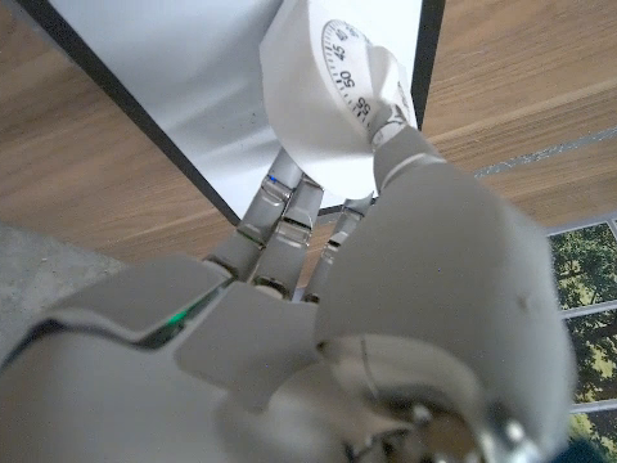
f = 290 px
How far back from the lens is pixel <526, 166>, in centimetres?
Depth: 32.3 centimetres.
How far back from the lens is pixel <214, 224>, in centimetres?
Depth: 36.6 centimetres.
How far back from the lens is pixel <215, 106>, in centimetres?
Depth: 21.4 centimetres.
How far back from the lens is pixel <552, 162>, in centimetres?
Depth: 32.0 centimetres.
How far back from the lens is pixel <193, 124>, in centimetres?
Depth: 22.6 centimetres.
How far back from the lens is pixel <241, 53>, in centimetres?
Depth: 18.4 centimetres.
